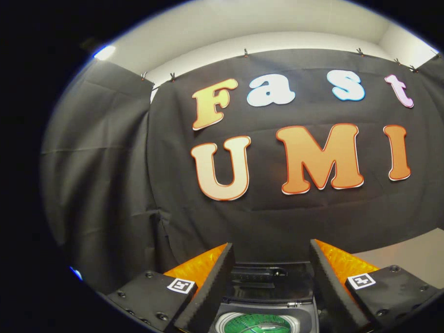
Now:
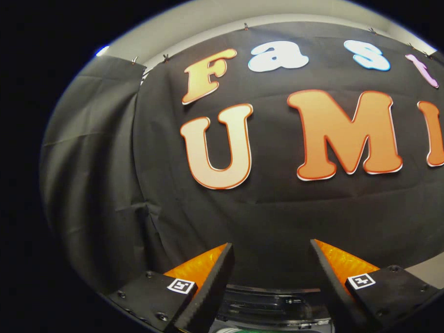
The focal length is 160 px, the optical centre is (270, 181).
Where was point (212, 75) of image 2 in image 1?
[217, 105]
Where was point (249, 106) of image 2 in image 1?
[248, 138]
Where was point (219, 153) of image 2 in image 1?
[224, 172]
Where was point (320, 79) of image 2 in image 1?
[302, 114]
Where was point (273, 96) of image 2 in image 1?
[266, 130]
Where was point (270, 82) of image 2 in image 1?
[264, 116]
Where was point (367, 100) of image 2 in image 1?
[336, 132]
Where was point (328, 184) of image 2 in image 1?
[305, 196]
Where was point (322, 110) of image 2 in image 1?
[300, 142]
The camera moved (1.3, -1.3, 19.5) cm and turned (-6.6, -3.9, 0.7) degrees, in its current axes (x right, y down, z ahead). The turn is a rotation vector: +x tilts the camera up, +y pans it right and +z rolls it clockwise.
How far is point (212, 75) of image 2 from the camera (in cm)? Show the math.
Match in image 1: (217, 105)
Lens distortion: too large to triangulate
Estimated depth ≈ 55.9 cm
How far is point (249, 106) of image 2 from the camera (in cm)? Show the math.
Match in image 1: (248, 138)
Lens distortion: too large to triangulate
Estimated depth ≈ 52.5 cm
